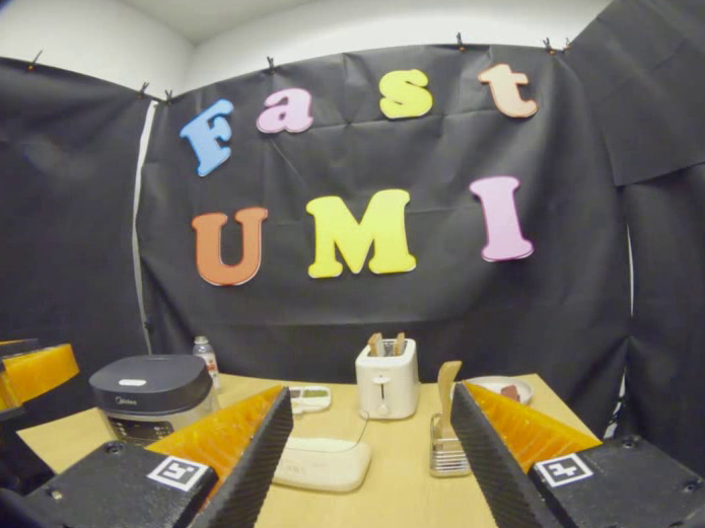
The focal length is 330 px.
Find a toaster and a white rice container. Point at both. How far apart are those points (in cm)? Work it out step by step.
Toaster: at (386, 380), depth: about 66.6 cm
White rice container: at (325, 462), depth: about 43.4 cm
Offset across the image: about 13.6 cm
Depth offset = 66.6 - 43.4 = 23.2 cm
Total distance = sqrt(offset across the image^2 + depth offset^2) = sqrt(13.6^2 + 23.2^2) = 26.9 cm
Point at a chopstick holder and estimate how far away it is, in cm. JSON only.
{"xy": [447, 457], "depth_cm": 43.5}
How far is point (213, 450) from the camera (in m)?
0.085
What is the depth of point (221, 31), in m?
1.503
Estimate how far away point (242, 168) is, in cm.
114.9
